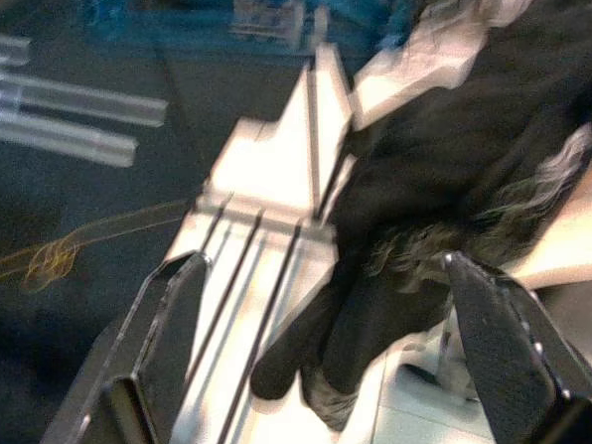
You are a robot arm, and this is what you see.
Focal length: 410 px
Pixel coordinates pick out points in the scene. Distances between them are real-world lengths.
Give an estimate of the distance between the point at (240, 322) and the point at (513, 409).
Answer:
93.9 centimeters
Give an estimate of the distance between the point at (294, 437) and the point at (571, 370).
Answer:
91.0 centimeters
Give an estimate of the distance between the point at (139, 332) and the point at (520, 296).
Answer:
7.5 centimeters
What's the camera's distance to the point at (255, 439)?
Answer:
86.8 centimeters
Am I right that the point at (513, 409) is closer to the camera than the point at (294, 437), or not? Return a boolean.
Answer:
true
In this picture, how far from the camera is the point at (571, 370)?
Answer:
6.8 centimeters
